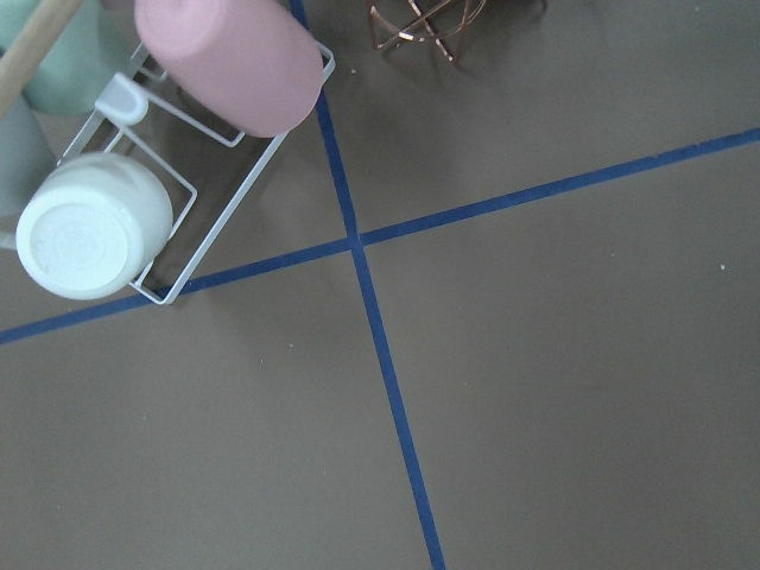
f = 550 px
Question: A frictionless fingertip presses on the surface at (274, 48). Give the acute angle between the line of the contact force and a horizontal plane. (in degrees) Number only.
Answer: 23

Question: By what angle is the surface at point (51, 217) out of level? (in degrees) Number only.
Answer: 24

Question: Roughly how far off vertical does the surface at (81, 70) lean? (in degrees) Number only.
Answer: 16

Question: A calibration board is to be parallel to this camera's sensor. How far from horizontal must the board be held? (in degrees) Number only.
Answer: 3

